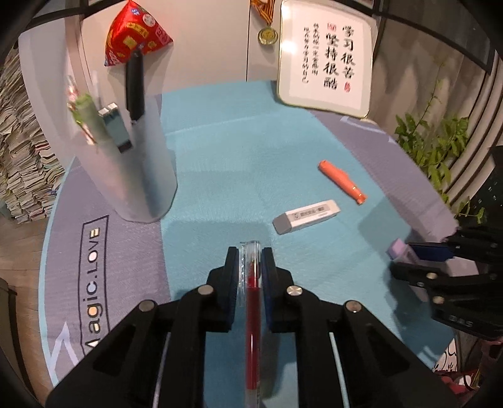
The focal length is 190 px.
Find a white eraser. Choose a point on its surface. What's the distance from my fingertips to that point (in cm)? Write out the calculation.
Where the fingertips would meet: pixel (252, 255), depth ≈ 13.1 cm
White eraser: pixel (306, 217), depth ≈ 16.3 cm
Forward = object depth - fingertip depth = 16.3 - 13.1 = 3.2 cm
Right of the fingertips ≈ 4.7 cm
Down from the fingertips ≈ -2.4 cm
Distance = sqrt(forward^2 + right^2 + down^2) = sqrt(3.2^2 + 4.7^2 + (-2.4)^2) = 6.2 cm
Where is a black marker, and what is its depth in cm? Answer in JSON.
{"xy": [134, 85], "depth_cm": 8.4}
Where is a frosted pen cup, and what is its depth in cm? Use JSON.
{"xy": [138, 169], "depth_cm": 12.2}
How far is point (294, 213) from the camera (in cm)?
16.5
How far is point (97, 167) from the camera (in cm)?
10.2
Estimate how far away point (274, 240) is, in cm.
15.9
